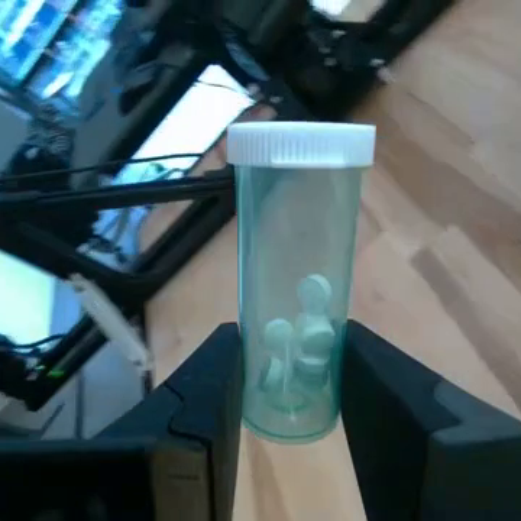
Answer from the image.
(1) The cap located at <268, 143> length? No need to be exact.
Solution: 3 cm end to end.
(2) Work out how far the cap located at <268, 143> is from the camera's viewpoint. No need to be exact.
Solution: 8 cm, roughly.
